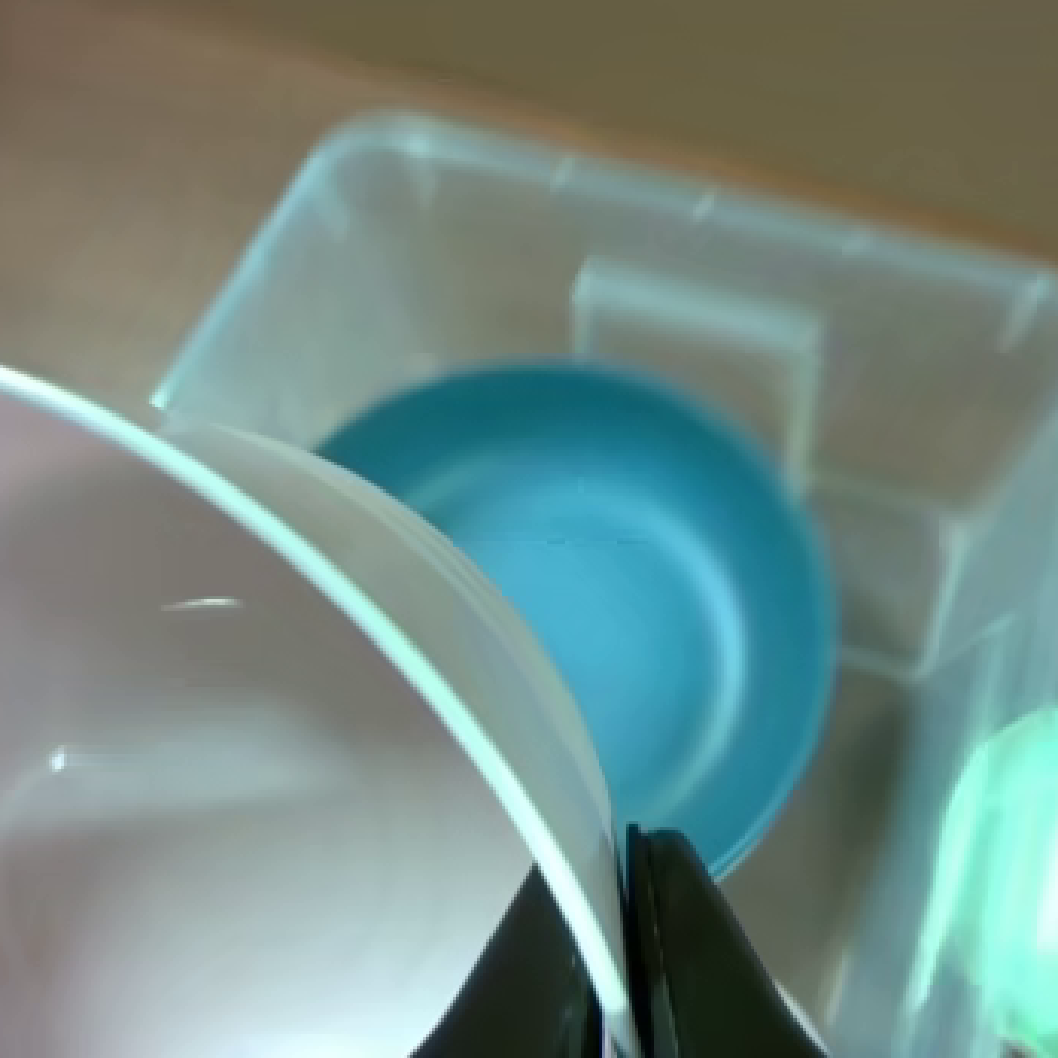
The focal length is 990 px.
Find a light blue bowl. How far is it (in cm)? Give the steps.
Location: (618, 509)
Opposite edges: (474, 371), (799, 773)
Size in the image = √((799 - 474)² + (773 - 371)²) = 517 px
Actual size ≈ 18.4 cm
Depth = focal length · actual size / size in the image = 990 · 18.4 / 517 = 35.2 cm
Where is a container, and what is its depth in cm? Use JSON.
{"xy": [913, 360], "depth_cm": 34.1}
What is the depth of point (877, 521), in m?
0.412
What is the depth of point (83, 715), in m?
0.121
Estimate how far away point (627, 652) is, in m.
0.360
